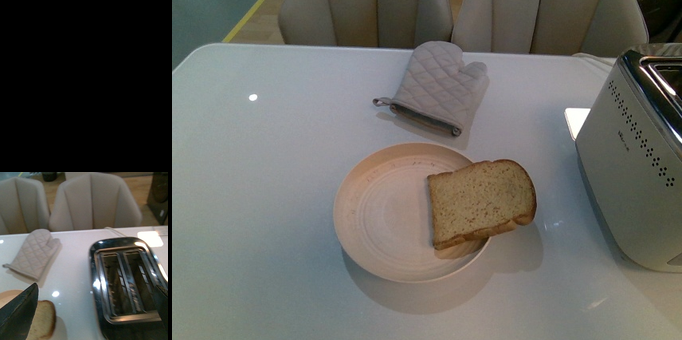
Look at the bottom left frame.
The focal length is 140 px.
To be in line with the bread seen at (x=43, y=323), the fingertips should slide 4 inches to the left.
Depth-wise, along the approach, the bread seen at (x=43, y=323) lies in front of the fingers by 6 inches.
